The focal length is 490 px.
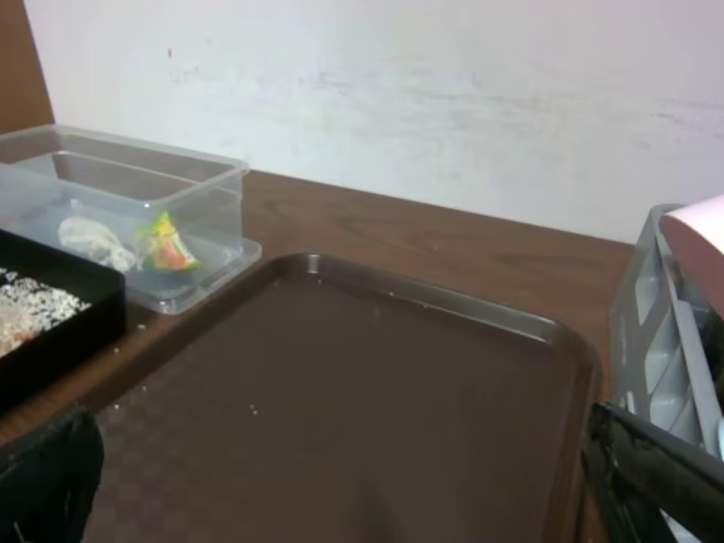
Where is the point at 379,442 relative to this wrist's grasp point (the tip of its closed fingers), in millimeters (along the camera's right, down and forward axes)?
(17, 72, 211)

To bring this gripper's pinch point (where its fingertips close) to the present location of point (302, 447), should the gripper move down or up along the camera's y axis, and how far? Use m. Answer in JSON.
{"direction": "down", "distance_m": 0.074}

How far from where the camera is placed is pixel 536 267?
0.511 metres

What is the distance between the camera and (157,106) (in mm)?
785

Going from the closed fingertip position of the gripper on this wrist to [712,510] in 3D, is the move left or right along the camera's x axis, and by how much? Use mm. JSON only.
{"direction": "right", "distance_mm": 54}

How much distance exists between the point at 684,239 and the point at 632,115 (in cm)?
30.0

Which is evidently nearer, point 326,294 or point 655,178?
point 326,294

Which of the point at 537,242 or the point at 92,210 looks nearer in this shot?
the point at 92,210

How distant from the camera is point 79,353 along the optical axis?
35.4cm

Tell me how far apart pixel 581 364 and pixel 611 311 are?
88 mm

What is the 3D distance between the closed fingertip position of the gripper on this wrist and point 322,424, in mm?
232

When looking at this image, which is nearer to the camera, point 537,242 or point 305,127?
point 537,242

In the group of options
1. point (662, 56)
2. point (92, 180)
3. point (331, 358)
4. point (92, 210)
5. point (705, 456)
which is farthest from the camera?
point (92, 180)

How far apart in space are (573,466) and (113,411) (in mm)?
292

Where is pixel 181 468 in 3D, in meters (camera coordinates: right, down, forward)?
(-0.106, 0.116, 0.282)

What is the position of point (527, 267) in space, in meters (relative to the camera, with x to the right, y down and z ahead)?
(0.168, -0.004, 0.510)

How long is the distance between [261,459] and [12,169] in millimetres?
367

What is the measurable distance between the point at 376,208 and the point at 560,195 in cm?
21.7

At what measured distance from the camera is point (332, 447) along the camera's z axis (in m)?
0.301

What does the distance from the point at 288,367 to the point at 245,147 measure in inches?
18.78

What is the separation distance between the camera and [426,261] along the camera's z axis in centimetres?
51.7

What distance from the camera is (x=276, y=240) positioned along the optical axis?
54.7 centimetres

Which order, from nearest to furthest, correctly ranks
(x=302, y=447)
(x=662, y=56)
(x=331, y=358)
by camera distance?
(x=302, y=447) → (x=331, y=358) → (x=662, y=56)

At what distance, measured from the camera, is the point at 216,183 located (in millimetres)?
420

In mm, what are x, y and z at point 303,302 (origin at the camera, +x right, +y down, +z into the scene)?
(-53, 28, 440)

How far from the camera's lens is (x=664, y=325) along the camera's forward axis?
0.949 feet

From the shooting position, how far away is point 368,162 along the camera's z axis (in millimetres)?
659
